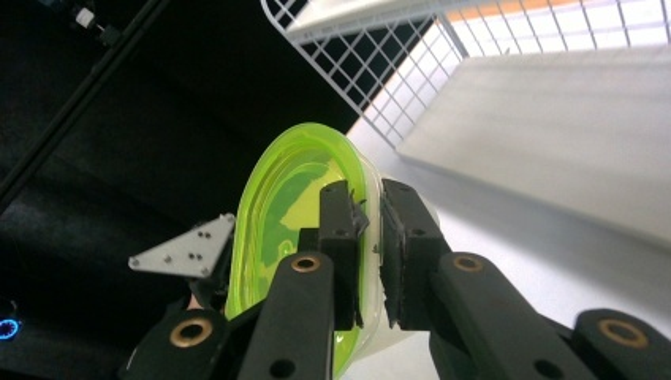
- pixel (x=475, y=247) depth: 0.295m
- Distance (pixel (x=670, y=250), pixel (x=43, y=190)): 1.333m
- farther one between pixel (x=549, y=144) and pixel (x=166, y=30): Pixel (x=166, y=30)
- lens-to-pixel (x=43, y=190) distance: 1.010m
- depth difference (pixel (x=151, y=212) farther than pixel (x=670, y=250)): 0.956m
